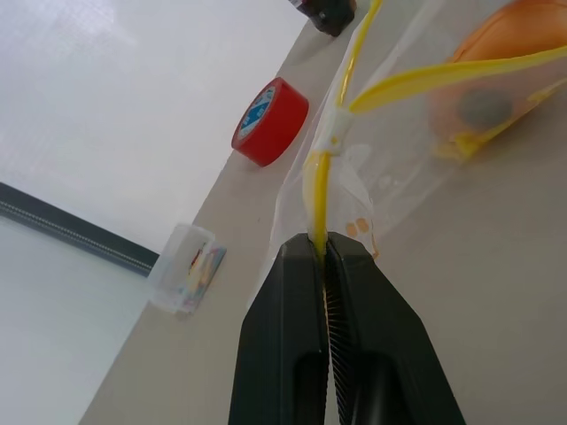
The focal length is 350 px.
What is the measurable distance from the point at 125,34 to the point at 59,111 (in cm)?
19.7

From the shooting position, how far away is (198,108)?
0.746 meters

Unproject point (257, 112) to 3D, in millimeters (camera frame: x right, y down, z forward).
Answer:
(-36, -134, 455)

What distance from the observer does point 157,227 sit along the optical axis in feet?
2.515

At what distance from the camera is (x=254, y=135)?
42.5 cm

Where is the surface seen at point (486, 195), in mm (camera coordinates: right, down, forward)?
(100, -9, 171)

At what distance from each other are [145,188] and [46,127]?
8.47 inches

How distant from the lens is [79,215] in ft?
2.377

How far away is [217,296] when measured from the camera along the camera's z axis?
384 mm

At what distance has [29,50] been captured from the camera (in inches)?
25.23

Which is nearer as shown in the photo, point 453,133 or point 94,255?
point 453,133

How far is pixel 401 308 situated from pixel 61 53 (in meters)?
0.808

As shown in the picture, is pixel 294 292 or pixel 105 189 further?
pixel 105 189

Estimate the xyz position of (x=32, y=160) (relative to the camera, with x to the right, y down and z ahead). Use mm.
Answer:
(-497, -106, 679)

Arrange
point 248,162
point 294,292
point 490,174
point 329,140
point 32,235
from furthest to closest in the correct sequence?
point 32,235, point 248,162, point 490,174, point 329,140, point 294,292

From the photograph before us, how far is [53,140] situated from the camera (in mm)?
681

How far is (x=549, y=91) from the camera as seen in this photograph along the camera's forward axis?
16.4 centimetres

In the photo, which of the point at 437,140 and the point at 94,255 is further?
the point at 94,255

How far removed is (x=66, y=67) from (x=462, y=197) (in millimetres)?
753

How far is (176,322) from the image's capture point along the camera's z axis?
1.455 feet

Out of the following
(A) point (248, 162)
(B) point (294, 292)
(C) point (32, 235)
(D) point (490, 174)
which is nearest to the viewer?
(B) point (294, 292)

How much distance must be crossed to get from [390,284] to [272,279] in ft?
0.080

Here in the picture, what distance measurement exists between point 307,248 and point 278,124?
14.12 inches
